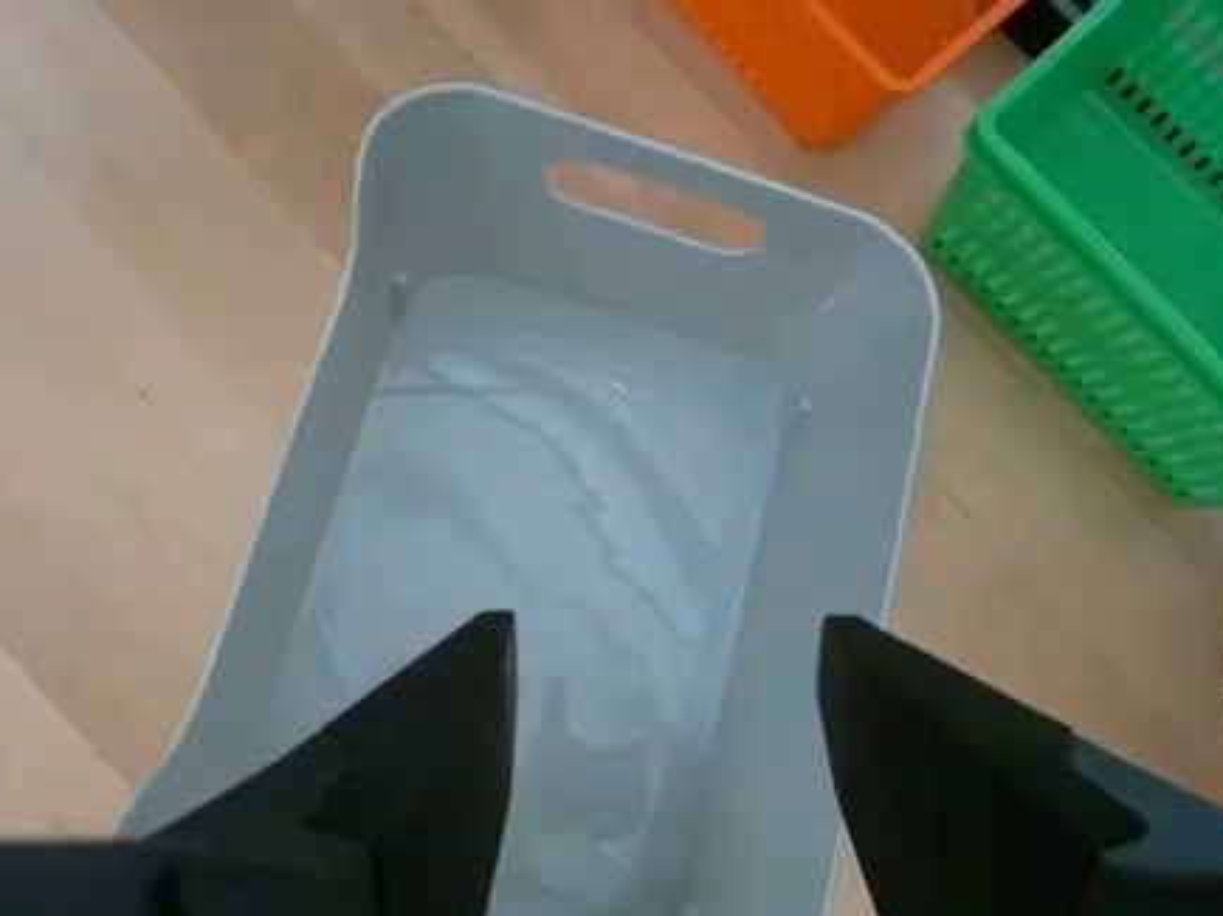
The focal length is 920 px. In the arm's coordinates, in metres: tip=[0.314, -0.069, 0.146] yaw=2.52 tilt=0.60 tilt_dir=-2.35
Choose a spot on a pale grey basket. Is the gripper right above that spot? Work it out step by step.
Pale grey basket: at (587, 536)
Spot straight below the gripper: (565, 696)
Error right in the image ≈ 0.005 m
Error up in the image ≈ 0.046 m
Image right, in the arm's axes = (cos(yaw), sin(yaw)) = (cos(2.52), sin(2.52)) = (-0.813, 0.582)
Image up, in the arm's axes = (-sin(yaw), cos(yaw)) = (-0.582, -0.813)
Move = error right × image right + error up × image up = 0.005 × (-0.813, 0.582) + 0.046 × (-0.582, -0.813) = (-0.031, -0.034) m
Goal = tip + move = (0.314, -0.069) + (-0.031, -0.034) = (0.283, -0.103) m
Length of the move = √((-0.031)² + (-0.034)²) = 0.046 m
Lined up (within 0.02 m)? 0.046 ≥ 0.02, so no
